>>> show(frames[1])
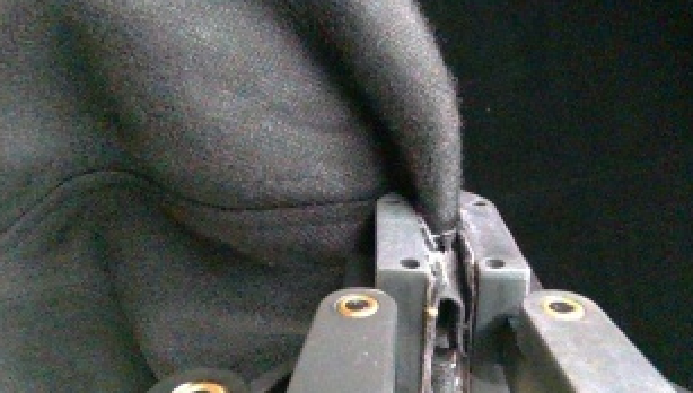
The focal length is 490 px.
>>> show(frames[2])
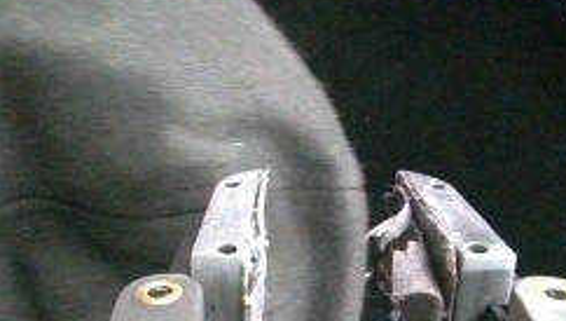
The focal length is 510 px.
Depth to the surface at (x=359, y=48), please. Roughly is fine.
1310 millimeters

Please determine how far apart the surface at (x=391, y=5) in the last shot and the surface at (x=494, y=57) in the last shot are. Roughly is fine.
282 millimeters

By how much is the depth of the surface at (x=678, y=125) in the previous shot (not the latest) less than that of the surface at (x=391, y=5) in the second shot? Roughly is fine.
272 millimeters

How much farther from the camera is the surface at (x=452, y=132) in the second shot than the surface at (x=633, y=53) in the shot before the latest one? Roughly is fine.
162 millimeters

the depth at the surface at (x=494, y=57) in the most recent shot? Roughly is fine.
1138 millimeters

